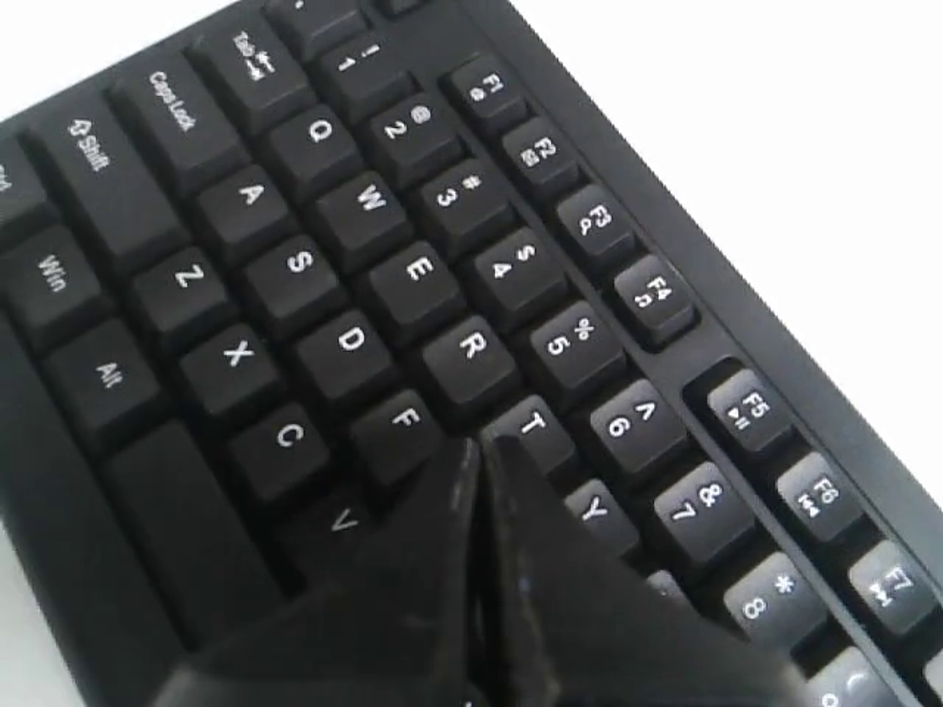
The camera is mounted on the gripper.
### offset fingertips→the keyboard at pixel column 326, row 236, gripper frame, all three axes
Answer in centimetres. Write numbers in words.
Left three centimetres; up four centimetres; forward four centimetres.

